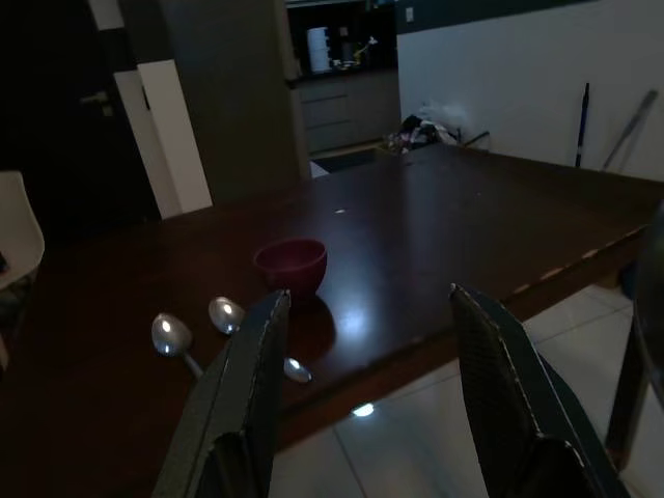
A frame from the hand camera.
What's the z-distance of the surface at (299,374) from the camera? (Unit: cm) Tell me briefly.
About 38.7 centimeters.

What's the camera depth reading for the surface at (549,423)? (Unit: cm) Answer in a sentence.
Its depth is about 6.8 centimeters.

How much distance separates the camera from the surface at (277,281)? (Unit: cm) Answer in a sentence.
I'd say 47.3 centimeters.

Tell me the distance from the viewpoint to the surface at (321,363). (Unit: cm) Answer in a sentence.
I'd estimate 40.2 centimeters.

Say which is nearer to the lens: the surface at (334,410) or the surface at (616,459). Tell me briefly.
The surface at (334,410), I think.

